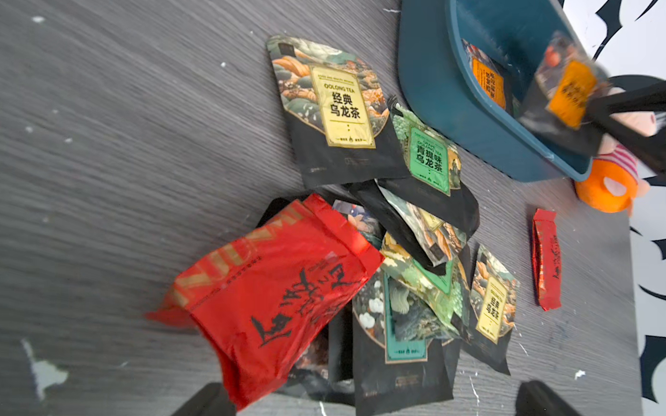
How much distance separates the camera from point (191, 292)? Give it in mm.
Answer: 120 millimeters
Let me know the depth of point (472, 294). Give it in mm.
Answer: 265 millimeters
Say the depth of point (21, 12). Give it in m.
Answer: 0.139 meters
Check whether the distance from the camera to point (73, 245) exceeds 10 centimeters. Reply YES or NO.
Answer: YES
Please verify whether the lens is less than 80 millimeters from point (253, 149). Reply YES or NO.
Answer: NO
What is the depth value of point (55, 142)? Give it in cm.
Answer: 13.7 centimeters
